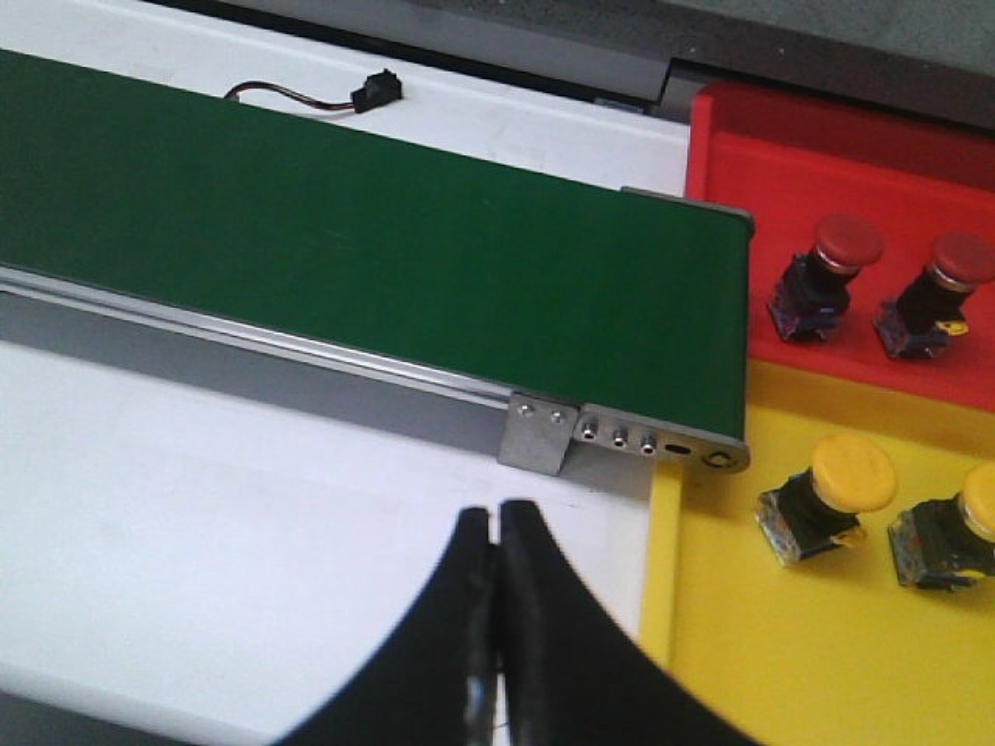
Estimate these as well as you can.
Query: The green conveyor belt at column 344, row 233 sits on which side of the fingers, left or right?
Result: My answer: left.
Query: Side offset from my fingertips to the yellow tray at column 778, row 655?
Result: Roughly 12.9 centimeters right.
Query: How far does the camera sit from the yellow tray at column 778, row 655?
Result: About 36.1 centimeters.
Query: Is the gripper going to be short of the green conveyor belt at column 344, row 233 even after moving 40 centimeters in the direction it points?
Result: No
Query: How far up or down in the gripper frame must the TCP shift to be aligned with the yellow tray at column 778, row 655?
Result: 18.7 centimeters down in the tool frame.
